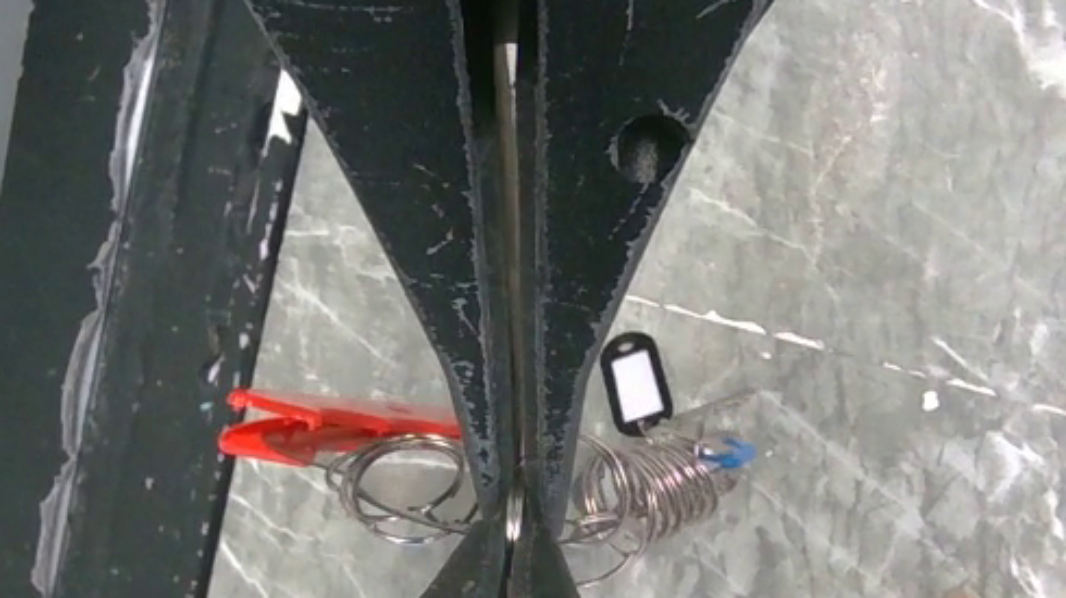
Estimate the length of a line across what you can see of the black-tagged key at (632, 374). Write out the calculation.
Actual size ~ 3.6 cm
Opposite edges: (622, 336), (647, 428)
Apparent size = sqrt((647 - 622)**2 + (428 - 336)**2) = 95 px
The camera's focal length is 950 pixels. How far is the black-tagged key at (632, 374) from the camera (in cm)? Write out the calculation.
Depth = focal length * actual size / apparent size = 950 * 3.6 / 95 = 36.0 cm
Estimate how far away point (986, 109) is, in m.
0.33
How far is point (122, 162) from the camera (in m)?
0.37
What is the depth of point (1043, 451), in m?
0.34
